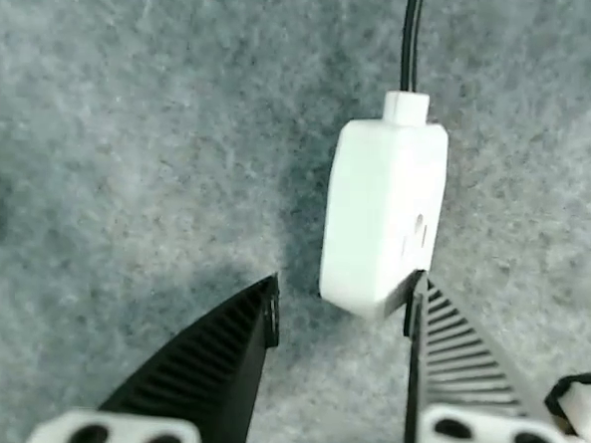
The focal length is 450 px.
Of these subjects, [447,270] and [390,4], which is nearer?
[390,4]

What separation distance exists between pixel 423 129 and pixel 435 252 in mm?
47

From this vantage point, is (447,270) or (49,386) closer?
(447,270)

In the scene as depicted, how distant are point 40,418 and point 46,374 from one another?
0.02 metres

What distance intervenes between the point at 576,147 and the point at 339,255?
0.07 meters

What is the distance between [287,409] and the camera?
16.6 cm

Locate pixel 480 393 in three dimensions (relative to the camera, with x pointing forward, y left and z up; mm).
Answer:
(82, -34, -32)

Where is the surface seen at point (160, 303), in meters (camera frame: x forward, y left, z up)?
(0.151, 0.045, -0.027)

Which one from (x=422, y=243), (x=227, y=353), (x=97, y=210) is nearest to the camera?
(x=227, y=353)

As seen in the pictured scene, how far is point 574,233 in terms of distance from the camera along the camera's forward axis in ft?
0.44

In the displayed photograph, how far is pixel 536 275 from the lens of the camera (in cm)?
13.9

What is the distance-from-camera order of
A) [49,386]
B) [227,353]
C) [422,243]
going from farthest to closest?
[49,386], [422,243], [227,353]

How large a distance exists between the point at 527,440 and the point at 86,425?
0.07 meters

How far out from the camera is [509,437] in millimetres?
71

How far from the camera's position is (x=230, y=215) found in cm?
13.7

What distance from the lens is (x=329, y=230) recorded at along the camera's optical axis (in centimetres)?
11.3

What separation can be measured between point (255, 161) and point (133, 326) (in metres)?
0.07

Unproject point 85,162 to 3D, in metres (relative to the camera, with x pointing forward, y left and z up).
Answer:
(0.134, 0.062, 0.017)

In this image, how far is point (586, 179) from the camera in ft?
0.42

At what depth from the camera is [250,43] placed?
0.388ft

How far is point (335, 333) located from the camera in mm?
152

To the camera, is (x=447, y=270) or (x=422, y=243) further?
(x=447, y=270)

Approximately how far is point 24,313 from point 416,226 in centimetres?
13.4
